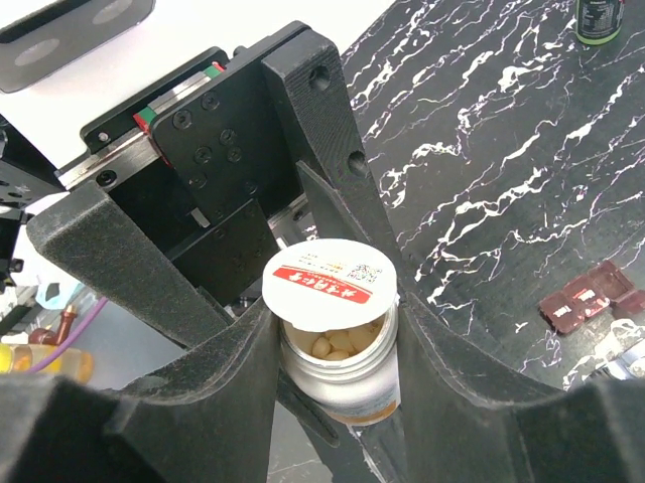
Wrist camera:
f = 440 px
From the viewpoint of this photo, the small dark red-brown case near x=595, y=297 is 42.5 centimeters away.
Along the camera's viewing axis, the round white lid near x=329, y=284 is 12.4 centimeters out.
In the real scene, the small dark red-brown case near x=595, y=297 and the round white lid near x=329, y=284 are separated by 40.9 centimeters, point to point.
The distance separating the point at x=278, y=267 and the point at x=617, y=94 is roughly 54.6 centimeters.
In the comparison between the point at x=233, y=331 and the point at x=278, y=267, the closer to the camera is the point at x=233, y=331.
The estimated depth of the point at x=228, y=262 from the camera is 18.3 centimeters.
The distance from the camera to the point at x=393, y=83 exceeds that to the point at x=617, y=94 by 15.9 centimeters.
